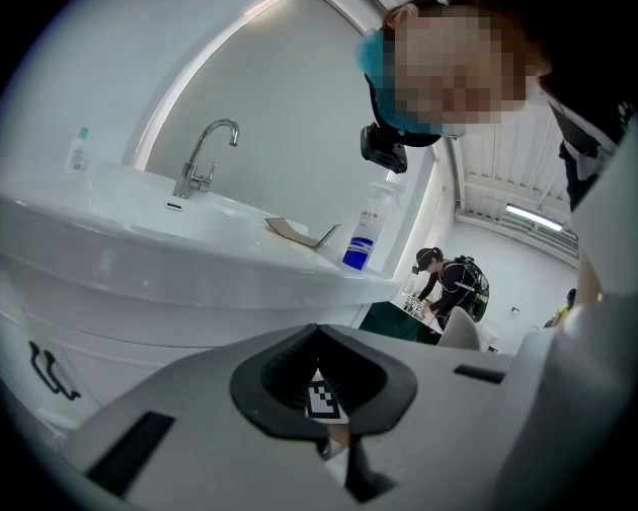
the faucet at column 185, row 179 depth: 32.8 cm.
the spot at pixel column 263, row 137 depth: 59.2 cm.
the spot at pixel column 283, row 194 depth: 77.9 cm.
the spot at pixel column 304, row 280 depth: 15.8 cm.
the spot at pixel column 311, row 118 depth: 67.3 cm.
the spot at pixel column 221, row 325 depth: 15.2 cm.
